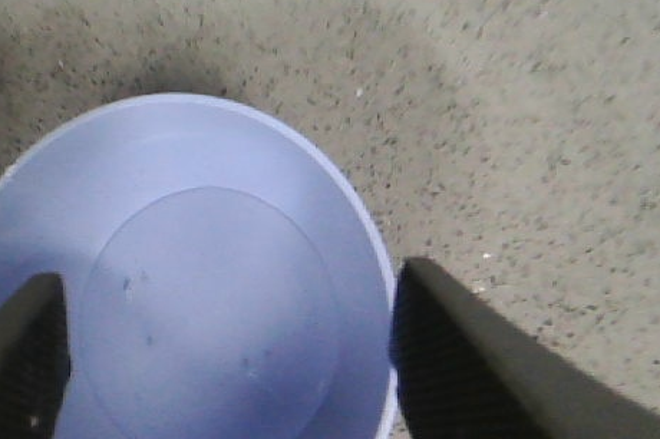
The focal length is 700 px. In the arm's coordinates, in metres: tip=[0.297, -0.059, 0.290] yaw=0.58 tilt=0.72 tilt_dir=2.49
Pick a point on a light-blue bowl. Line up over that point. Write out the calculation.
Light-blue bowl: pixel (218, 254)
Going straight down, the gripper lands at: (344, 330)
Offset right in the image ≈ -0.051 m
Offset up in the image ≈ 0.031 m
Image right, in the arm's axes = (cos(yaw), sin(yaw)) = (cos(0.58), sin(0.58)) = (0.836, 0.548)
Image up, in the arm's axes = (-sin(yaw), cos(yaw)) = (-0.548, 0.836)
Move = offset right · image right + offset up · image up = -0.051 · (0.836, 0.548) + 0.031 · (-0.548, 0.836) = (-0.060, -0.002) m
Goal = tip + move = (0.297, -0.059) + (-0.060, -0.002) = (0.237, -0.061) m
Distance to move = √((-0.060)² + (-0.002)²) = 0.060 m
Already lined up (within 0.02 m)? 0.060 ≥ 0.02, so no
